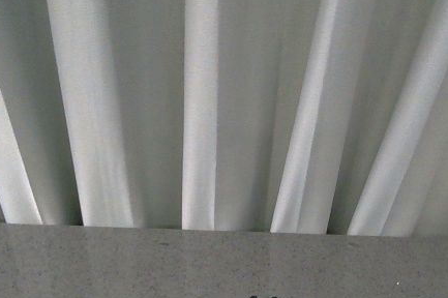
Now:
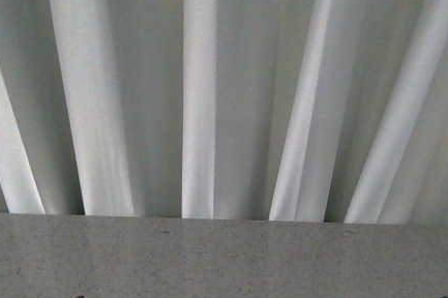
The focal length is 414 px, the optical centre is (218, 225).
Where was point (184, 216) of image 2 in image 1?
[184, 228]
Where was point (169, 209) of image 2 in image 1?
[168, 220]
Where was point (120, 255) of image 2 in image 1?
[118, 267]
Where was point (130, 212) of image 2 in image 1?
[129, 223]
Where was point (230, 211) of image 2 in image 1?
[231, 222]
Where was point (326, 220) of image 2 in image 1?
[329, 232]
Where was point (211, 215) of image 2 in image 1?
[212, 227]
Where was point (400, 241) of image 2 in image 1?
[405, 254]
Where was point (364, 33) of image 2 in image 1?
[369, 43]
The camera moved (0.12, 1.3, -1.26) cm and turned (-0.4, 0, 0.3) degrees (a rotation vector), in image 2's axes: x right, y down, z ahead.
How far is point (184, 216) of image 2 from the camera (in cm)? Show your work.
Same point in image 1: (184, 228)
Lens distortion: small
With the camera's turn undone = (184, 228) rotated by (0.4, 0, -0.3) degrees = (184, 225)
Shift in y = 225 − 216 = 9 px, too small to triangulate
Depth ≈ 65.5 cm
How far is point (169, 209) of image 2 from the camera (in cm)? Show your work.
Same point in image 1: (168, 220)
Lens distortion: small
With the camera's turn undone = (168, 220) rotated by (0.4, 0, -0.3) degrees = (168, 217)
Shift in y = 217 − 209 = 8 px, too small to triangulate
Depth ≈ 67.8 cm
